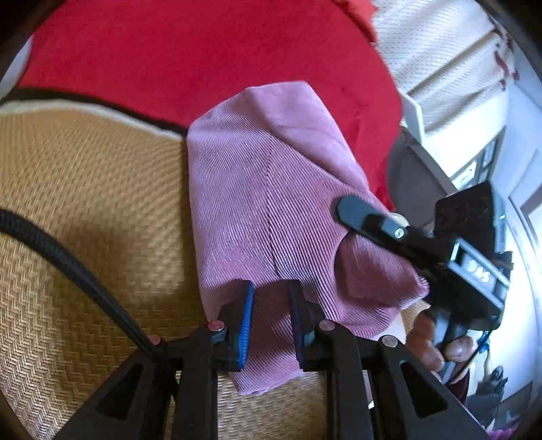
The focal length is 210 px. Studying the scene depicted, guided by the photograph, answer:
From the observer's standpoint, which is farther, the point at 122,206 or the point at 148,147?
the point at 148,147

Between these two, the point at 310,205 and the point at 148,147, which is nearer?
the point at 310,205

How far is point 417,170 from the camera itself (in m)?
0.838

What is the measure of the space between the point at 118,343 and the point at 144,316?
28mm

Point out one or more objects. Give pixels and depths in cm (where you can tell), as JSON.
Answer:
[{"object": "cream curtain", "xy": [440, 51]}, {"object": "woven straw mat", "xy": [85, 203]}, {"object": "black cable", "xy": [68, 257]}, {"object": "red blanket", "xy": [203, 54]}, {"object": "pink corduroy garment", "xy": [264, 203], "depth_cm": 12.9}]

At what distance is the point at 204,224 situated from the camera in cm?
14.1

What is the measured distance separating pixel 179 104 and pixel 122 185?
0.194 meters

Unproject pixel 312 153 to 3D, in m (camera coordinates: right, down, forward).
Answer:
(0.029, -0.054, 0.134)

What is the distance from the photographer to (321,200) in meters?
0.124

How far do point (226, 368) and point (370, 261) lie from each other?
0.299 ft

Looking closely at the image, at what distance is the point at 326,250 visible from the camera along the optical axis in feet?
0.374

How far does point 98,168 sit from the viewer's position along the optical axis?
0.412 feet

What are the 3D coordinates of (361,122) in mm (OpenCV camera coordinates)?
(253, -307, 477)

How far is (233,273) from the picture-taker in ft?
0.393

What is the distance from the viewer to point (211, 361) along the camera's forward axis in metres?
0.057

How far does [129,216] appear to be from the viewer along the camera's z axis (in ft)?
0.458

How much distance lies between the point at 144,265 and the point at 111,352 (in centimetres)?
6.9
